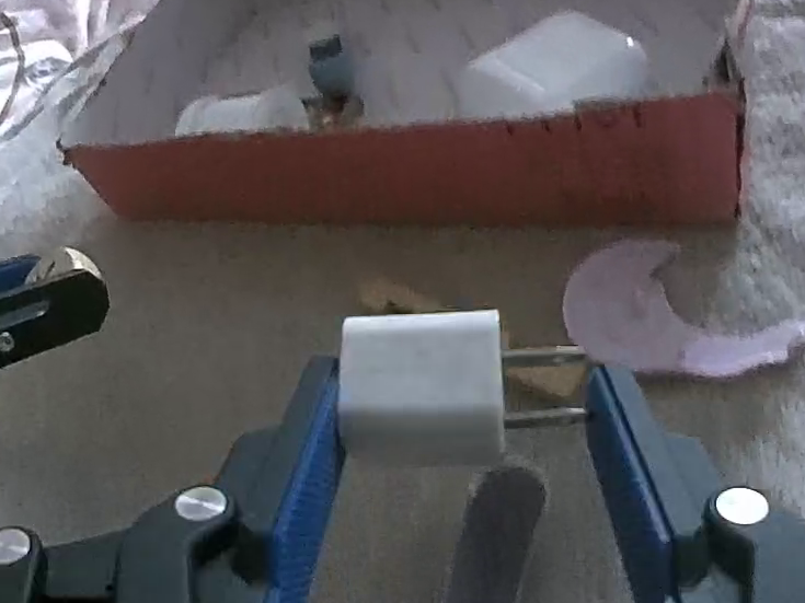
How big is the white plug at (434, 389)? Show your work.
True size ≈ 2.7 cm
Edge pixels: (338, 389), (504, 389)
Apparent size = 504 − 338 = 166 px
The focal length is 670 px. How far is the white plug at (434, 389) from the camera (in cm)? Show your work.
Distance from the camera = focal length × true size / apparent size = 670 × 2.7 / 166 = 10.9 cm
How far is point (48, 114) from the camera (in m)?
0.392
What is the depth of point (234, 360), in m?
0.218
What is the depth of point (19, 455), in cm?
21.5
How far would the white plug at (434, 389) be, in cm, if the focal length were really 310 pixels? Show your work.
Distance from the camera = focal length × true size / apparent size = 310 × 2.7 / 166 = 5.0 cm
